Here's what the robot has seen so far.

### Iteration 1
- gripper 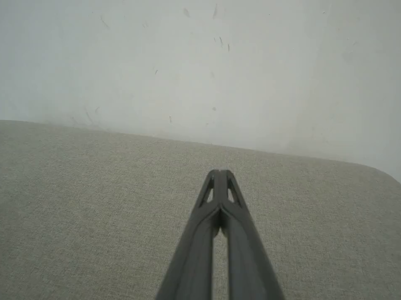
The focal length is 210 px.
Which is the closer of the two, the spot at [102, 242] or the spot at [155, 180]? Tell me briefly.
It looks like the spot at [102, 242] is nearer.
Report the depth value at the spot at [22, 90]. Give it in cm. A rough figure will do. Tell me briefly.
It's roughly 66 centimetres from the lens.

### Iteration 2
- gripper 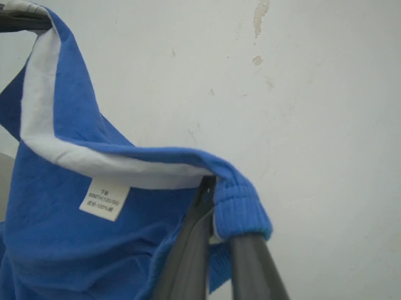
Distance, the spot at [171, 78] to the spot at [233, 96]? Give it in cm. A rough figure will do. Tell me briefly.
Estimated: 14 centimetres.
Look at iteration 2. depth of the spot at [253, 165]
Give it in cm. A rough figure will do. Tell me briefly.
36 centimetres or so.

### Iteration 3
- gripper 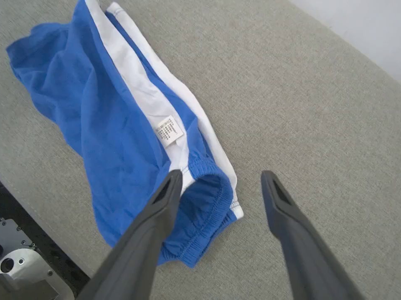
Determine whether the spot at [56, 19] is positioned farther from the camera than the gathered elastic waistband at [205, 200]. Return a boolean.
True
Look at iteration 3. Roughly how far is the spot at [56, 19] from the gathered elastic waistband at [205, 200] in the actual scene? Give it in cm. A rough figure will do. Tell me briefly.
Close to 31 centimetres.
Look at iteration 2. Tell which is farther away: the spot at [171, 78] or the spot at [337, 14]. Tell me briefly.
The spot at [171, 78] is deeper.
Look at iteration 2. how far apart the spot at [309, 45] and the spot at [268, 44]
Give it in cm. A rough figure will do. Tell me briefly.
That's roughly 7 centimetres.
